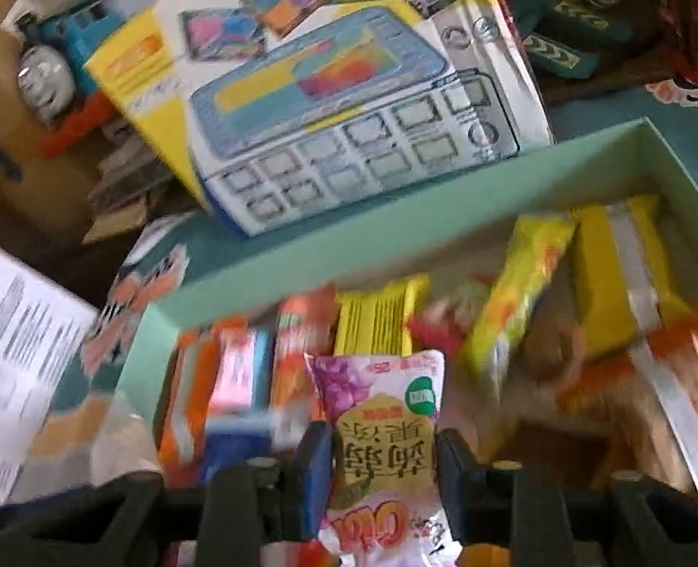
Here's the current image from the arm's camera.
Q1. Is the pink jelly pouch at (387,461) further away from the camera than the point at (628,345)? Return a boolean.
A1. False

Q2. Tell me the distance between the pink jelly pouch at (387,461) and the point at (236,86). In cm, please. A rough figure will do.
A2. 34cm.

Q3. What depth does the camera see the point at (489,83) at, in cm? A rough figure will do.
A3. 37cm.

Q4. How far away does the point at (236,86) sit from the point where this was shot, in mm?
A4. 395mm.

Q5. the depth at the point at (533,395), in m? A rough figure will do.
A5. 0.26m.

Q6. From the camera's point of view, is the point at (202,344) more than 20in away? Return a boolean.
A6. False

